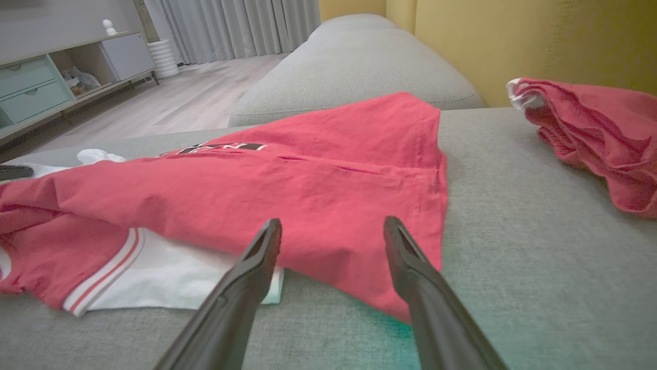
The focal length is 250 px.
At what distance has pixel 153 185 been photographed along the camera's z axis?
154mm

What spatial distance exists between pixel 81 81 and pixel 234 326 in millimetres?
2910

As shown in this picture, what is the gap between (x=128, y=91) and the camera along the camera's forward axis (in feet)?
8.29

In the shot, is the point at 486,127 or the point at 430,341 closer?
the point at 430,341

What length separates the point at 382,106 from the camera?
0.23m

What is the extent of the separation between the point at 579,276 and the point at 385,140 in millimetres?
148

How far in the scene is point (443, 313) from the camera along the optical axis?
0.06m

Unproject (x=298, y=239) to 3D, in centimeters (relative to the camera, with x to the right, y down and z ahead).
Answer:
(-1.6, 1.8, 13.1)

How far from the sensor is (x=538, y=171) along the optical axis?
0.20 m

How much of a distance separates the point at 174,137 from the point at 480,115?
0.41 m

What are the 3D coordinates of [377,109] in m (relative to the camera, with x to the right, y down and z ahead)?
(0.043, -0.086, 0.226)

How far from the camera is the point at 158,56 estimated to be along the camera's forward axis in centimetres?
260.8

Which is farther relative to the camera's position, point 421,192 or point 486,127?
point 486,127

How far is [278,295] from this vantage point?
0.13 meters

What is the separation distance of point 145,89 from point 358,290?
10.570ft

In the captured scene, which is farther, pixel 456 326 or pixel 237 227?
pixel 237 227

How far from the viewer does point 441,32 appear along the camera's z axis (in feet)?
2.76
